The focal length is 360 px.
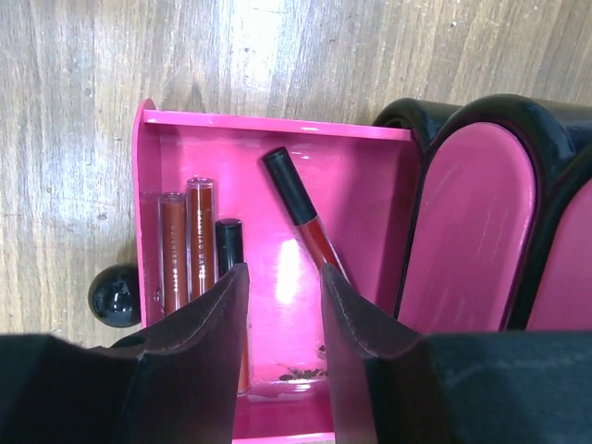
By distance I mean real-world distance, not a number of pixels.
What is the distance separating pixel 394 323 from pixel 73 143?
0.166 meters

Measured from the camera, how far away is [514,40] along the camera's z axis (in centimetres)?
20.8

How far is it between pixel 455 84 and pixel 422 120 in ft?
0.247

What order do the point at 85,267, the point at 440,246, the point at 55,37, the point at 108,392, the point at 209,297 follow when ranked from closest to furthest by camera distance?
the point at 108,392
the point at 209,297
the point at 440,246
the point at 55,37
the point at 85,267

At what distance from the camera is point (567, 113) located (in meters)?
0.103

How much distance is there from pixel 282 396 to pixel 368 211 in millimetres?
127

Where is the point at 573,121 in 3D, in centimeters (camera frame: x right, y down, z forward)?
(7.6, -2.8, 9.9)

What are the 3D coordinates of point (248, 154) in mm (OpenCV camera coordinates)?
(-25, -34, 181)

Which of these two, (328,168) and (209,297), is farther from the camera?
(328,168)

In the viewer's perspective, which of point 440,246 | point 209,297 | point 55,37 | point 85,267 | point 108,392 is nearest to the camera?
point 108,392

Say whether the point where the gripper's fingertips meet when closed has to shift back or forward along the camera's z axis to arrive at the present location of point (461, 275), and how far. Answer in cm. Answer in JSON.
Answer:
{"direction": "back", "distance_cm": 2.8}

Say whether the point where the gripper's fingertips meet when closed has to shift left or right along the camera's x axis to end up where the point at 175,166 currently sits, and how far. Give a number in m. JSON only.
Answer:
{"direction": "left", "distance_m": 0.054}

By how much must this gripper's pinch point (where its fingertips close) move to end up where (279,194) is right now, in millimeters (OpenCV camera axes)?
(-3, -34, 36)

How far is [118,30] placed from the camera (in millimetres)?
161

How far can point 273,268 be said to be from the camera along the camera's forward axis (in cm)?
20.1

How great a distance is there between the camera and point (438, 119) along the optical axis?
0.493 feet

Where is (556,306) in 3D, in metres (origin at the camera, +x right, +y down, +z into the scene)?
(0.064, 0.020, 0.089)

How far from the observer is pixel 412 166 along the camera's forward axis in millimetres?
185

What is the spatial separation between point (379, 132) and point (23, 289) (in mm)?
193

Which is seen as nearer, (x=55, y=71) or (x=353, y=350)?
(x=353, y=350)

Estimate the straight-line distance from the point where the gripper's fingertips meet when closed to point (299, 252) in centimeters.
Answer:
5.3

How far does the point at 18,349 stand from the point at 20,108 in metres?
0.173

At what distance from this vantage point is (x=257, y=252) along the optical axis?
19.7 cm

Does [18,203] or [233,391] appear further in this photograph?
[18,203]

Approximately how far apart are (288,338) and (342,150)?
11.3 centimetres

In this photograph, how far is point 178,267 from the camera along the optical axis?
179 mm

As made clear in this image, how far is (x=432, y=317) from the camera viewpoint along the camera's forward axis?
0.135 meters
